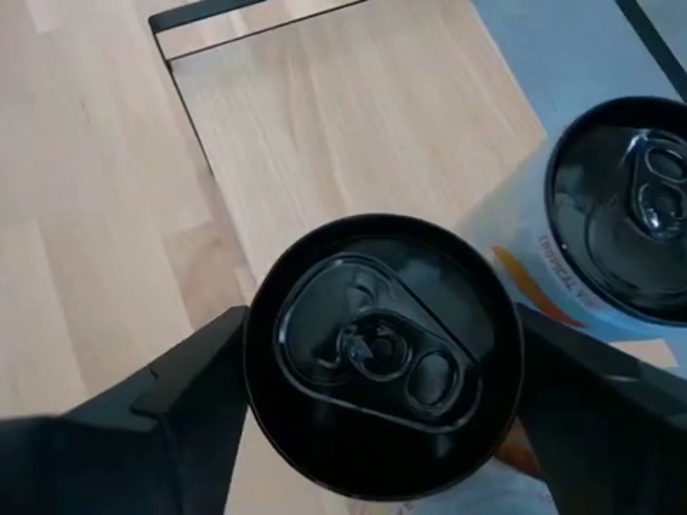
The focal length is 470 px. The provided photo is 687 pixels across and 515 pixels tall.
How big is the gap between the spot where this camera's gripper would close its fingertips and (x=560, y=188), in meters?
0.056

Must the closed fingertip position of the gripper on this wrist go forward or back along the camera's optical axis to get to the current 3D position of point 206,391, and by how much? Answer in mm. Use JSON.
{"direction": "back", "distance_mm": 37}

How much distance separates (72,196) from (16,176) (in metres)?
0.053

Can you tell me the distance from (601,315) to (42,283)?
1.334 ft

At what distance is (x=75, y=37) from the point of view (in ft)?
1.423

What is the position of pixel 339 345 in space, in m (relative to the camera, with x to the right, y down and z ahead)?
(-0.001, 0.018, 0.095)

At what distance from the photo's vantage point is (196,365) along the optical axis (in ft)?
0.243

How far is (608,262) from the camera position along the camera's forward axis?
4.23 inches

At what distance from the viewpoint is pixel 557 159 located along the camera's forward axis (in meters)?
0.112

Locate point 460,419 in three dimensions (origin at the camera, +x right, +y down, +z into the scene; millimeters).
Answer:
(23, 32, 92)

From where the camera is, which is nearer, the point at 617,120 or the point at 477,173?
the point at 617,120

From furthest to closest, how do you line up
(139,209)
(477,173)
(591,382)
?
1. (139,209)
2. (477,173)
3. (591,382)

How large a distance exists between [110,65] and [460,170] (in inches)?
13.88

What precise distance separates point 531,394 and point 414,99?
0.747 ft

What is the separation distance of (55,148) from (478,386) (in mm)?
439

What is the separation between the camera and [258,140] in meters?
0.268

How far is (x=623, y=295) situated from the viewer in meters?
0.107

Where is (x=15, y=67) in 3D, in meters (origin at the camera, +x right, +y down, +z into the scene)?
(-0.305, -0.176, 0.420)

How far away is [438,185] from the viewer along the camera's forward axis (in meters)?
0.270

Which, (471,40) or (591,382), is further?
(471,40)

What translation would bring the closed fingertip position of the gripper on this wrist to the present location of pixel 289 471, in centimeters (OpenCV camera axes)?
(-4.9, 14.8, 25.0)

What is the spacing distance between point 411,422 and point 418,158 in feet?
0.673

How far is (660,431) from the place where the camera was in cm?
6.1

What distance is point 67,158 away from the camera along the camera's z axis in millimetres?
404

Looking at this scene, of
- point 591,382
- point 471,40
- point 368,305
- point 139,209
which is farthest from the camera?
point 139,209

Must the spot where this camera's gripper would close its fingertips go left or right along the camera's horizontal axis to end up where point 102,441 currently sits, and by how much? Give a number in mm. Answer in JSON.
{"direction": "left", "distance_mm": 31}

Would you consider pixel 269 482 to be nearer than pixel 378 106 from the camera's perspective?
No
